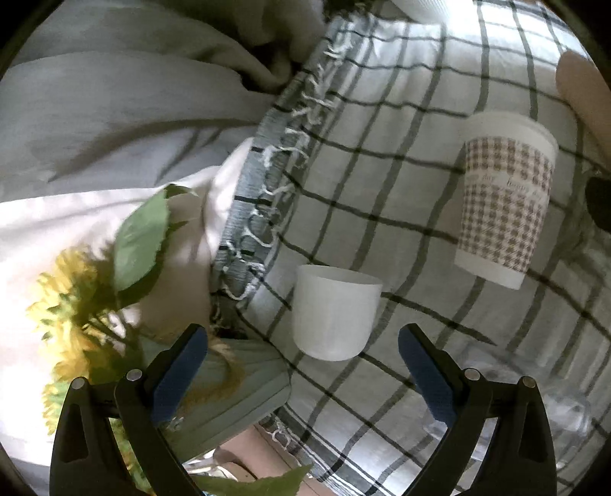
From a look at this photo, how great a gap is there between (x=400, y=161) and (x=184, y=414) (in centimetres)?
27.4

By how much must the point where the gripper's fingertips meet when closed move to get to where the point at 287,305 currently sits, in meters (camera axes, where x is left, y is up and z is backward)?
(0.017, -0.018, -0.131)

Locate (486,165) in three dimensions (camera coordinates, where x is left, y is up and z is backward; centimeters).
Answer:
(-10.0, 5.1, -9.1)

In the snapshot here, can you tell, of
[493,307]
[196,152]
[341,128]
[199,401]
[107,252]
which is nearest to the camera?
[493,307]

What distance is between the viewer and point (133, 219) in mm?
168

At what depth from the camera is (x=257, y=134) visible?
0.254m

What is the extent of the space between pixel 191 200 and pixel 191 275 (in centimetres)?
9.7

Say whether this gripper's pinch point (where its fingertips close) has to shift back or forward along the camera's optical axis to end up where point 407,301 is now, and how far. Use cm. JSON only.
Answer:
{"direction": "forward", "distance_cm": 4.3}

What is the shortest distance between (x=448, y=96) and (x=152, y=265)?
29.7cm

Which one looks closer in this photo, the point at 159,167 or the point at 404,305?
the point at 404,305

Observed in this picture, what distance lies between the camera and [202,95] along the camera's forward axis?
175mm

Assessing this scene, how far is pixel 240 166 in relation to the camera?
0.273m

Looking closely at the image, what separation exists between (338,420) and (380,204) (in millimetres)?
217

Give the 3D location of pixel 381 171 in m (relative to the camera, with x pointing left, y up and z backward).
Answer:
(-0.073, 0.081, -0.199)

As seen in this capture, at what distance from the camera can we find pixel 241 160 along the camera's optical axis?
0.893 ft

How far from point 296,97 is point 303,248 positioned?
0.611 ft

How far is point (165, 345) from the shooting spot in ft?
0.529

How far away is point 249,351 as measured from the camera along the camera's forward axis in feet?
0.773

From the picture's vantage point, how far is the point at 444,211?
0.159 meters

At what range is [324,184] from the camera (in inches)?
9.50

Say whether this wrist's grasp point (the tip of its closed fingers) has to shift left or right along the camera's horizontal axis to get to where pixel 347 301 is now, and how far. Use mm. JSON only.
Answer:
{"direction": "right", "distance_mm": 30}

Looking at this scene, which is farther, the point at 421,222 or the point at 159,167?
the point at 159,167

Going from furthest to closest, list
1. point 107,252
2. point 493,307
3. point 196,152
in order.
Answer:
point 196,152 > point 107,252 > point 493,307

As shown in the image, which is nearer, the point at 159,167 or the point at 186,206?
the point at 186,206

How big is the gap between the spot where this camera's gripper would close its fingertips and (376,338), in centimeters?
9.2

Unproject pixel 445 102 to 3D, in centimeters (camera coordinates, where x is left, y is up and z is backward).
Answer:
(-13.3, 14.7, -15.3)

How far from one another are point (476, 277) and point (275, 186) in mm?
226
